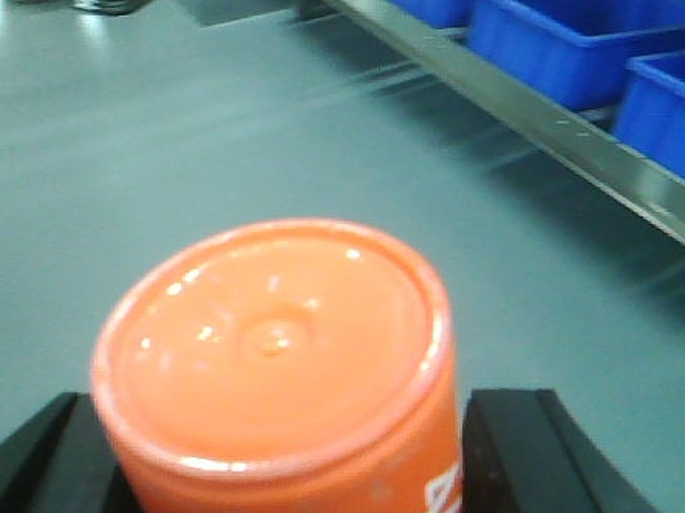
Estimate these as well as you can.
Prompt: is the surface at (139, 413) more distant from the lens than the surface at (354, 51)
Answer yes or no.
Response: no

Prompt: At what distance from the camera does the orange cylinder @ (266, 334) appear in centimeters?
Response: 10.9 centimetres

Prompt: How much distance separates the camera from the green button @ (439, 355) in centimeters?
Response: The camera can't see the green button from here.

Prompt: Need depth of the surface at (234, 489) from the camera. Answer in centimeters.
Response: 9.2 centimetres

